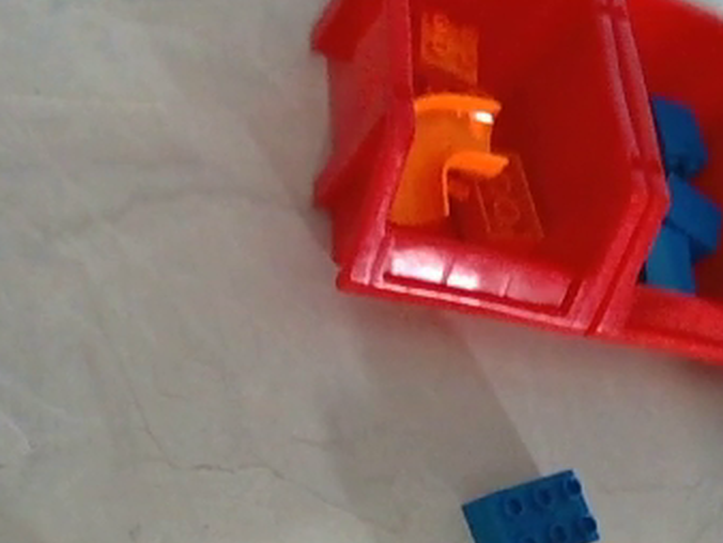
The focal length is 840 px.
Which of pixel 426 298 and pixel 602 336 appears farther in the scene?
pixel 602 336

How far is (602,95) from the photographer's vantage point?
1.254 ft

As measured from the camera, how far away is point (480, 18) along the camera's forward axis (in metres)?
0.436

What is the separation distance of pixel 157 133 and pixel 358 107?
85 millimetres

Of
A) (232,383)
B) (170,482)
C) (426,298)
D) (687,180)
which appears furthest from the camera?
(687,180)

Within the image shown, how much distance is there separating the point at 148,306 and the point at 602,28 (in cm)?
24.0

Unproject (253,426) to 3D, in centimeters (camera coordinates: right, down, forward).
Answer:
(-4.1, 5.9, 31.3)

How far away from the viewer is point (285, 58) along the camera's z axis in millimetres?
411

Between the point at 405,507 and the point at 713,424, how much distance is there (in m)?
0.194

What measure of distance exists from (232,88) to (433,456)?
18.6cm

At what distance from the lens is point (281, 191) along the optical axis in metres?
0.372

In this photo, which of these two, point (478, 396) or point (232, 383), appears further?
point (478, 396)

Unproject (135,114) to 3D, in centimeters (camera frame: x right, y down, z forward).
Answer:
(-9.4, -6.5, 35.6)

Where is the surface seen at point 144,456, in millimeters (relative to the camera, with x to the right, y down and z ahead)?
(-76, 65, 289)

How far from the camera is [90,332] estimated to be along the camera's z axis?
0.301m

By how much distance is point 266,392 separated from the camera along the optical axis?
0.322 m

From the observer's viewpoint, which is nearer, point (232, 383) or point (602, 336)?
point (232, 383)

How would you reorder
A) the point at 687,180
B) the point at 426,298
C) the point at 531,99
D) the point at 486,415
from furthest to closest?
1. the point at 687,180
2. the point at 531,99
3. the point at 486,415
4. the point at 426,298

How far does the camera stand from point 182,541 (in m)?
0.280

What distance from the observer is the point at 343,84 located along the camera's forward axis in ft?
1.302

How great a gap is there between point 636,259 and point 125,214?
21.2 centimetres

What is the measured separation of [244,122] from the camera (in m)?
0.381
